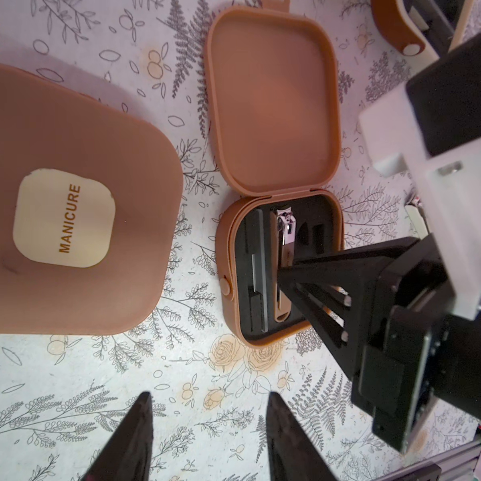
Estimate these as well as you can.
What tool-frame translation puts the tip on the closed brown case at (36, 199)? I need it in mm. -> Approximately 76 mm left, 53 mm up and 51 mm forward.
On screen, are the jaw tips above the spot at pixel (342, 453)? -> Yes.
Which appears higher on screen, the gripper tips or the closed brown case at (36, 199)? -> In the image, the closed brown case at (36, 199) appears higher than the gripper tips.
